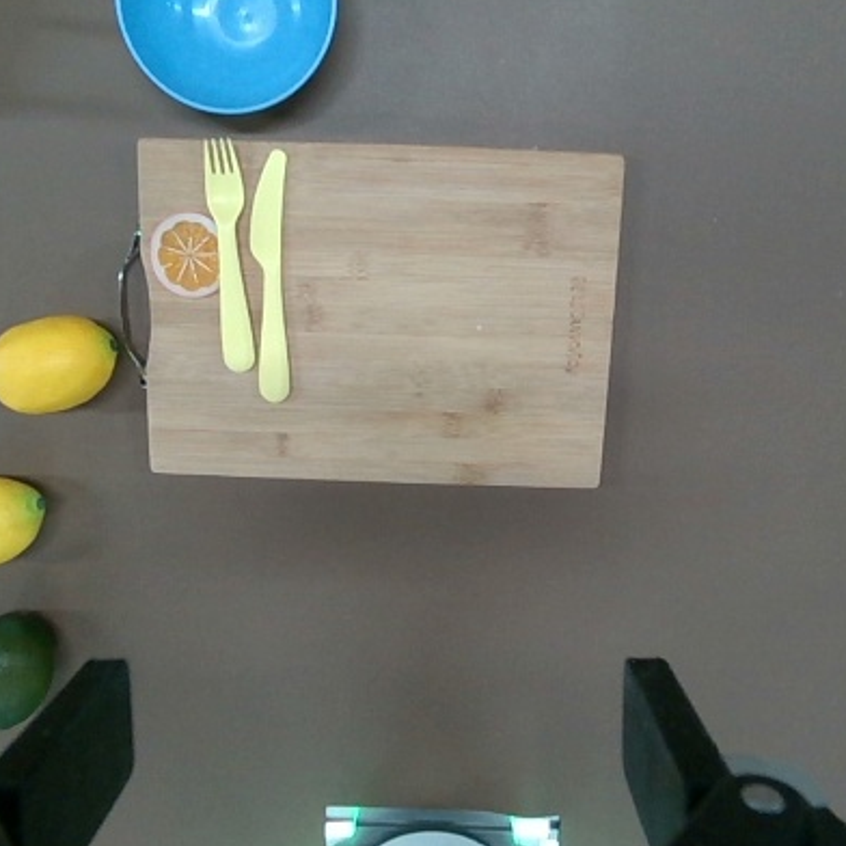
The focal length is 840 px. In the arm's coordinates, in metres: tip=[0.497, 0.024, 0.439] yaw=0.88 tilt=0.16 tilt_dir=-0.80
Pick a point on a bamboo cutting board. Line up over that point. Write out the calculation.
Bamboo cutting board: pixel (452, 275)
Going straight down, the gripper lands at: (427, 299)
Gap right in the image ≈ 0.017 m
Gap up in the image ≈ 0.017 m
Image right, in the arm's axes = (cos(yaw), sin(yaw)) = (cos(0.88), sin(0.88)) = (0.637, 0.771)
Image up, in the arm's axes = (-sin(yaw), cos(yaw)) = (-0.771, 0.637)
Move = gap right * image right + gap up * image up = 0.017 * (0.637, 0.771) + 0.017 * (-0.771, 0.637) = (-0.002, 0.024) m
Goal = tip + move = (0.497, 0.024) + (-0.002, 0.024) = (0.495, 0.048) m
Distance to move = sqrt((-0.002)^2 + 0.024^2) = 0.024 m
Lined up before the move (within 0.02 m)? 0.024 >= 0.02, so no
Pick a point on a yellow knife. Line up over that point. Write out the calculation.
Yellow knife: pixel (275, 363)
Going straight down, the gripper lands at: (427, 299)
Gap right in the image ≈ -0.108 m
Gap up in the image ≈ -0.043 m
Image right, in the arm's axes = (cos(yaw), sin(yaw)) = (cos(0.88), sin(0.88)) = (0.637, 0.771)
Image up, in the arm's axes = (-sin(yaw), cos(yaw)) = (-0.771, 0.637)
Move = gap right * image right + gap up * image up = -0.108 * (0.637, 0.771) + (-0.043) * (-0.771, 0.637) = (-0.036, -0.111) m
Goal = tip + move = (0.497, 0.024) + (-0.036, -0.111) = (0.461, -0.087) m
Distance to move = sqrt((-0.036)^2 + (-0.111)^2) = 0.117 m
Lined up before the move (within 0.02 m)? 0.117 >= 0.02, so no
